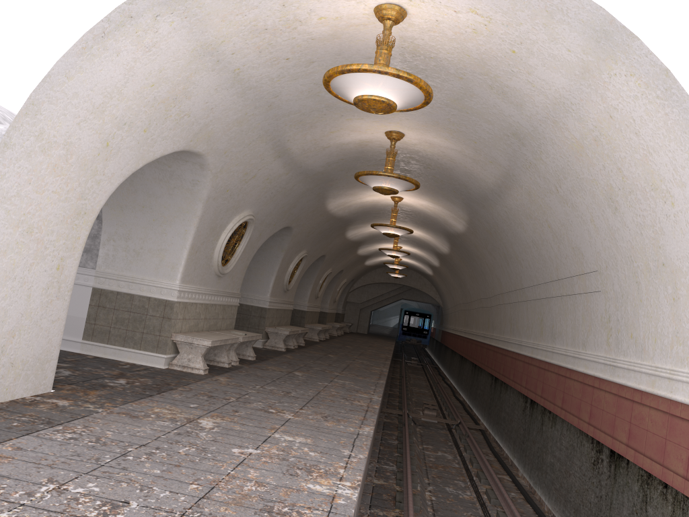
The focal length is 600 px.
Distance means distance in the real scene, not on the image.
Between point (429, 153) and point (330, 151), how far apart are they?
1.63m

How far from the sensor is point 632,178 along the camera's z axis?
17.4 ft

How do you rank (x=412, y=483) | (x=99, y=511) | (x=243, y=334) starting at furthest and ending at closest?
(x=243, y=334) → (x=412, y=483) → (x=99, y=511)

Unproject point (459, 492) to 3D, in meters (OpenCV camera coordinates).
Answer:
(1.71, 3.48, 8.89)

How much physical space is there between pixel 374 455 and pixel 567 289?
4.13 metres

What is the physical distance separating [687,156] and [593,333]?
3374 mm

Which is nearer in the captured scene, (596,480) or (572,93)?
(572,93)

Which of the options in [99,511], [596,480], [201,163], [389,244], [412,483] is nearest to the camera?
[99,511]

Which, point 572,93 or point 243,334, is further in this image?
point 243,334

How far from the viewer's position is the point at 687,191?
14.8 feet

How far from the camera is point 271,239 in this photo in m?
14.2

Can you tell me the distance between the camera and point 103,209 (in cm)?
872

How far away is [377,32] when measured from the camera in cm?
589

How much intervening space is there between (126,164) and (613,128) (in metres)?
4.64

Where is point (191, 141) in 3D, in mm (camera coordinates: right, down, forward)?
(-1767, -1355, 6887)

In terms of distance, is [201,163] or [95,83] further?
[201,163]

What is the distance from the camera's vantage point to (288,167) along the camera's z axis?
983 cm

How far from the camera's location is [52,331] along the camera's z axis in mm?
5701

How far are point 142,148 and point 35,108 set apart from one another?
5.40 feet

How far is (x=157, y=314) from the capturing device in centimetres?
864

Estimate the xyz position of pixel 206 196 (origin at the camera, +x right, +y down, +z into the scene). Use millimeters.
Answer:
(-1923, -870, 8339)

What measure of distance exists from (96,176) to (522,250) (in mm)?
7131

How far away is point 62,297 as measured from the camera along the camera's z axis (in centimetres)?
578
